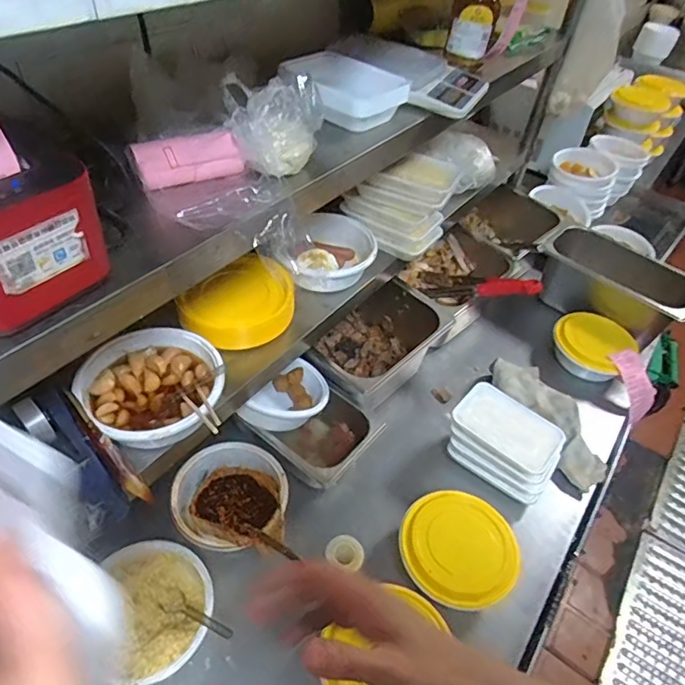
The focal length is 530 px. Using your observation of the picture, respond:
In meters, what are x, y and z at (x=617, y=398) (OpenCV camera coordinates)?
(0.576, 0.117, 1.112)

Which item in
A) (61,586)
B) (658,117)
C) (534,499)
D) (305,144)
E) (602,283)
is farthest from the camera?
(658,117)

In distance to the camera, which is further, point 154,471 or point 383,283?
point 383,283

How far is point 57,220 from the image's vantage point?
0.390 m

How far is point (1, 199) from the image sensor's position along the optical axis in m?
0.367

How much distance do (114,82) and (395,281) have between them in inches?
23.40

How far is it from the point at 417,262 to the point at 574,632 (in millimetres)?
1210

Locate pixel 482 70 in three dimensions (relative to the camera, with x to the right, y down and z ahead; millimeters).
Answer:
(233, -453, 885)

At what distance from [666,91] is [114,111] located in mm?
1531

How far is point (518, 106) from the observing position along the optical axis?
153.0 cm

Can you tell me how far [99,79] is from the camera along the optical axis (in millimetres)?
634

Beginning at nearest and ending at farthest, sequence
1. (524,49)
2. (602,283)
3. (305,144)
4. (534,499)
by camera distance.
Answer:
(305,144) < (534,499) < (524,49) < (602,283)

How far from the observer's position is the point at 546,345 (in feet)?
3.902

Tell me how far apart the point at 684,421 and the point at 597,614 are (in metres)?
1.027

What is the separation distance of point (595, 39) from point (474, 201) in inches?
16.92

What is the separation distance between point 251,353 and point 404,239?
332 mm

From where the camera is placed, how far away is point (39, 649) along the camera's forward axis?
226 millimetres

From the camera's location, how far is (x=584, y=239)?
1306 millimetres

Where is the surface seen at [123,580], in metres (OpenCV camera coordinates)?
(-0.293, 0.319, 0.710)

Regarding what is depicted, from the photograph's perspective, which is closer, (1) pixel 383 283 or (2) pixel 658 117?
(1) pixel 383 283

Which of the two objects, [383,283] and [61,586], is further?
[383,283]

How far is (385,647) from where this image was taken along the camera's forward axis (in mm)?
328

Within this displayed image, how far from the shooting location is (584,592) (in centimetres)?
164.3
